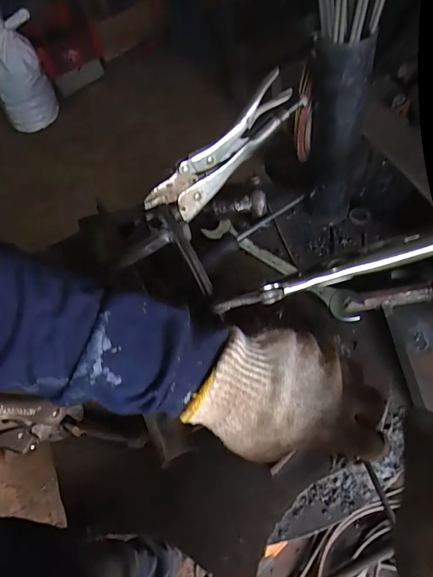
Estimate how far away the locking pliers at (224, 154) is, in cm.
37.9
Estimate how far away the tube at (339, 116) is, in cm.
43.6
